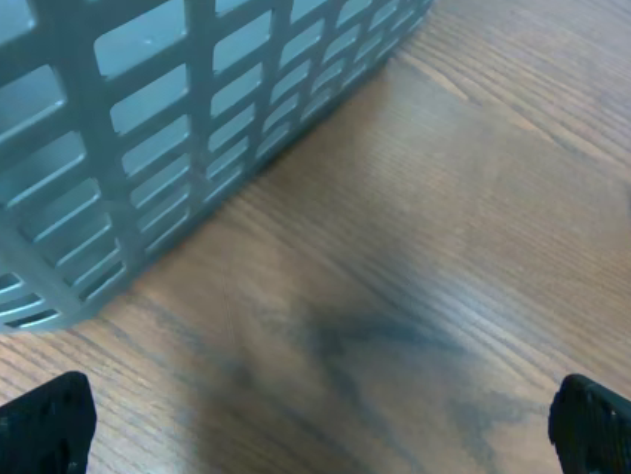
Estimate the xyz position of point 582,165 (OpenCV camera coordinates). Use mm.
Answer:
(192, -51, 343)

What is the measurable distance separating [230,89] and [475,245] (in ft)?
0.613

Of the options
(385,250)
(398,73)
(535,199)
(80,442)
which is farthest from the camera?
(398,73)

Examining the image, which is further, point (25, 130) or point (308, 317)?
point (308, 317)

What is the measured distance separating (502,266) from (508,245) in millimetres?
16

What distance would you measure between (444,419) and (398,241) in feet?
0.335

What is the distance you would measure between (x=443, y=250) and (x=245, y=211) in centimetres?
12.1

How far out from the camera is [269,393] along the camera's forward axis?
0.240m

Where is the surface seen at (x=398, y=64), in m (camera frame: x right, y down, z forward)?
(0.063, -0.130, 0.361)

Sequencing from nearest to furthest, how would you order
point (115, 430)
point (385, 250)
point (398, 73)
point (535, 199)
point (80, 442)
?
1. point (80, 442)
2. point (115, 430)
3. point (385, 250)
4. point (535, 199)
5. point (398, 73)

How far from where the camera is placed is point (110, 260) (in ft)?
0.672

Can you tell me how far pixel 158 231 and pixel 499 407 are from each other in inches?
7.71

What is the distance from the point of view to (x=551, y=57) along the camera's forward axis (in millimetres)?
394

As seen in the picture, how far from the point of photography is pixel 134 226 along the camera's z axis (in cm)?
19.7

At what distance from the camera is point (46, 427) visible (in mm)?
85

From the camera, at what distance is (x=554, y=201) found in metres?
0.323

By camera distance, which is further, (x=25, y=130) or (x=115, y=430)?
(x=115, y=430)

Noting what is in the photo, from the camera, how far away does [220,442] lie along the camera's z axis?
0.745 ft

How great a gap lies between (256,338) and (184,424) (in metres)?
0.053

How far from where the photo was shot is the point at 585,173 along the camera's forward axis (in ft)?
1.113

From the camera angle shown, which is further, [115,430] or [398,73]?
[398,73]

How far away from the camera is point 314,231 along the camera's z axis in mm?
285

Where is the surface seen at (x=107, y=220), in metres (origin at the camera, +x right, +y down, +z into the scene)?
(-0.076, -0.006, 0.177)
